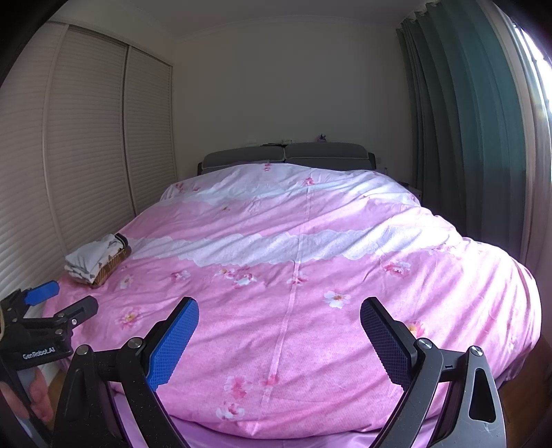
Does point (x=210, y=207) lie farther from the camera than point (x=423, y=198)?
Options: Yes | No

No

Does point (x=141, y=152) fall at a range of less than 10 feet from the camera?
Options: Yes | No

Yes

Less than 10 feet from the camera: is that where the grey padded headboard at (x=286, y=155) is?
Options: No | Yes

Yes

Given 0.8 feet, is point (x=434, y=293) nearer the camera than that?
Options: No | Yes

No

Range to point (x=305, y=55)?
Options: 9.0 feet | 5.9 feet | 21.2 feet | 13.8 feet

5.9 feet

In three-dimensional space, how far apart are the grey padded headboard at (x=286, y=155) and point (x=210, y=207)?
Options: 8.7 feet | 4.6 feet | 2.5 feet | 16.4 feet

4.6 feet

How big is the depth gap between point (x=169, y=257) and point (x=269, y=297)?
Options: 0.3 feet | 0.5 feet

0.5 feet

